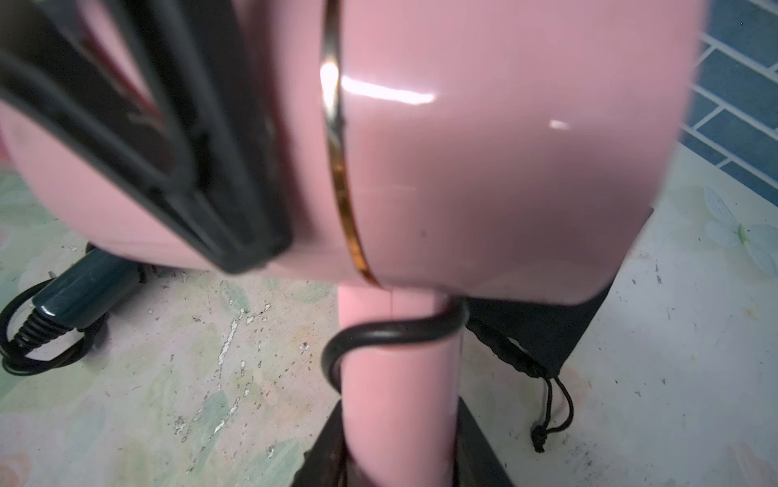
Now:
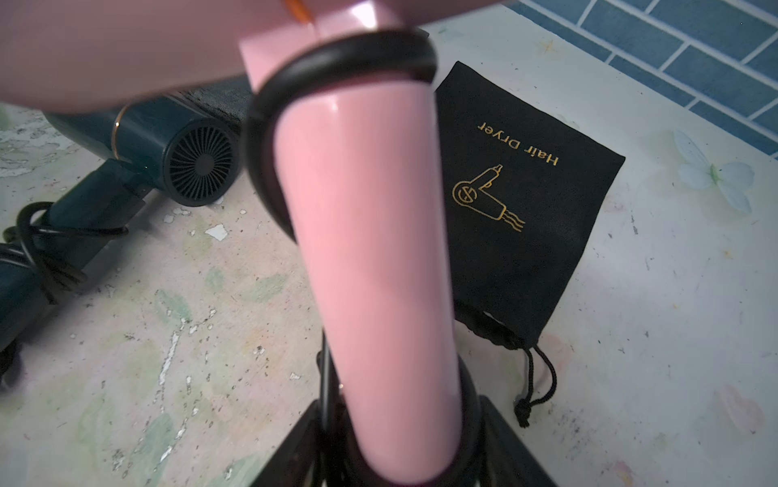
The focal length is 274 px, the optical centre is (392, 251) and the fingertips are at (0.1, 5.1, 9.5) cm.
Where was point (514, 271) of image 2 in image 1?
[540, 304]
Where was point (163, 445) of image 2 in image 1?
[217, 418]
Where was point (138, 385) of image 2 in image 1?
[201, 363]
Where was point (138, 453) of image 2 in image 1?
[196, 422]
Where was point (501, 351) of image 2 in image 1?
[522, 377]
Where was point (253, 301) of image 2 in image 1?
[302, 301]
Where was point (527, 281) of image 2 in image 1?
[552, 315]
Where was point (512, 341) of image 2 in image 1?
[534, 370]
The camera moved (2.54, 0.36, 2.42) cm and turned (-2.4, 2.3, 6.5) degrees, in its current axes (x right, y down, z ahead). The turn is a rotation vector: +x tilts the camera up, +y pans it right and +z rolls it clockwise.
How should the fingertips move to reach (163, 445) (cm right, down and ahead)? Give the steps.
Same point in image 1: (217, 418)
Lens distortion: small
Without the rotation = (217, 418) rotated by (2.4, -2.3, -6.5) degrees = (226, 426)
Disparity in x = 226 - 163 = 63 px
Pixels from centre = 226 - 392 = -166 px
Depth = (focal length × move right - pixels from centre × move ahead) / disparity = (274 × 2.54 - (-166) × 2.42) / 63 = (695.96 - (-401.72)) / 63 = 1097.68 / 63 = 17.4 cm
Right of the camera ≈ -14.6 cm
Down from the camera ≈ 11.4 cm
Offset = (right, down, depth) - fingertips = (-14.6, 11.4, 17.4) - (0.1, 5.1, 9.5) = (-14.7, 6.3, 7.9) cm
Between the fingers? no
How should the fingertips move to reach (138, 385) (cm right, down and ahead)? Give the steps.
Same point in image 1: (201, 363)
Lens distortion: small
Without the rotation = (201, 363) rotated by (2.4, -2.3, -6.5) degrees = (201, 374)
Disparity in x = 201 - 138 = 63 px
Pixels from centre = 201 - 392 = -191 px
Depth = (focal length × move right - pixels from centre × move ahead) / disparity = (274 × 2.54 - (-191) × 2.42) / 63 = (695.96 - (-462.22)) / 63 = 1158.18 / 63 = 18.4 cm
Right of the camera ≈ -17.1 cm
Down from the camera ≈ 8.4 cm
Offset = (right, down, depth) - fingertips = (-17.1, 8.4, 18.4) - (0.1, 5.1, 9.5) = (-17.2, 3.3, 8.9) cm
Between the fingers? no
